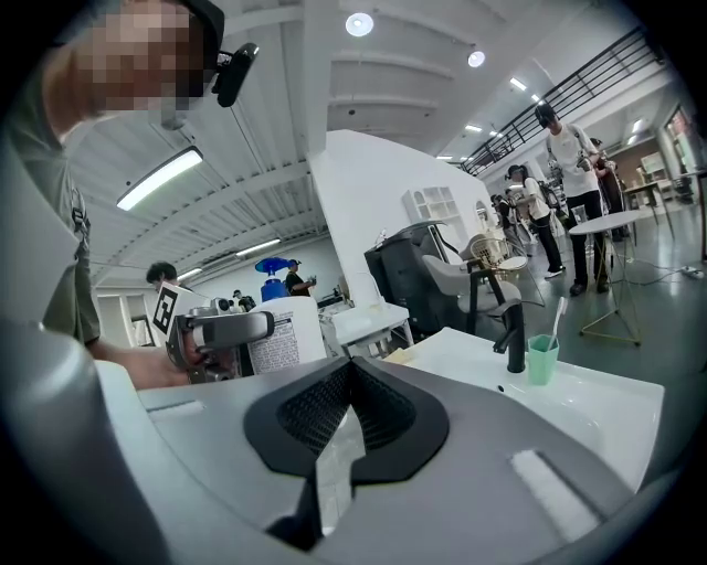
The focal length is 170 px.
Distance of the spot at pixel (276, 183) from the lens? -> 2.05 meters.
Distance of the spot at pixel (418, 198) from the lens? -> 2.59 meters.
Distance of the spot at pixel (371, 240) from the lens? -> 2.48 meters.
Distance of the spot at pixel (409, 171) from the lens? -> 2.78 meters.
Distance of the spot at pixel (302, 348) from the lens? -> 0.14 meters.
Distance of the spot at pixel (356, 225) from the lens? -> 2.45 meters.
